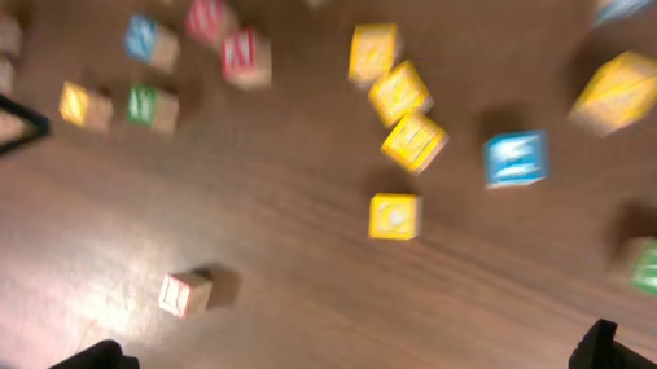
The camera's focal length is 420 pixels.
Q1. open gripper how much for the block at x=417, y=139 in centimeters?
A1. roughly 3.4 cm

